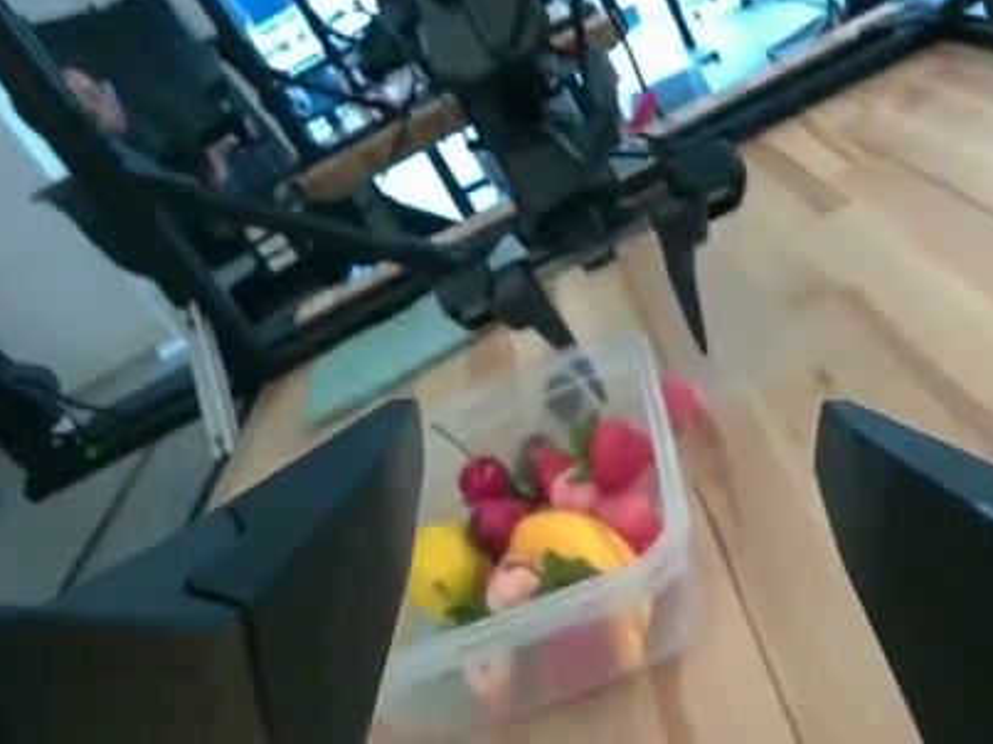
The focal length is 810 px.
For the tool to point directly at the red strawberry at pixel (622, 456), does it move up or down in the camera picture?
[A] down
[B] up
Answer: [A] down
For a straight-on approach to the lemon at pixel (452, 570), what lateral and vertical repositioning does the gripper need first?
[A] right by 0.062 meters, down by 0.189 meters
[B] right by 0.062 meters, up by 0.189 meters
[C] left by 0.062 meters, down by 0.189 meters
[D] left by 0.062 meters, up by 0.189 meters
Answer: [C] left by 0.062 meters, down by 0.189 meters
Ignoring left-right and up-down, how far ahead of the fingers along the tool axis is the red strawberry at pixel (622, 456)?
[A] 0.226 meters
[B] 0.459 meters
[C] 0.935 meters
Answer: [A] 0.226 meters
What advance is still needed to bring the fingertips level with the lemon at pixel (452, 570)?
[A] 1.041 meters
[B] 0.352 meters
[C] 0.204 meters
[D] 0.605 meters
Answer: [C] 0.204 meters
